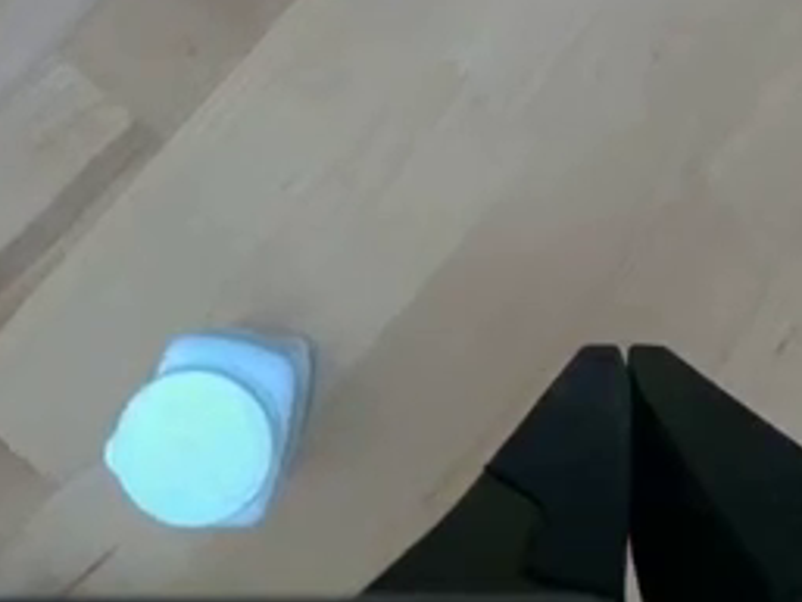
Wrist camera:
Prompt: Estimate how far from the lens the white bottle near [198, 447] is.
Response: In camera coordinates, the white bottle near [198, 447] has a depth of 25.1cm.

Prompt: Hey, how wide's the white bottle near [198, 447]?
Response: The real-world width of the white bottle near [198, 447] is close to 4.0cm.

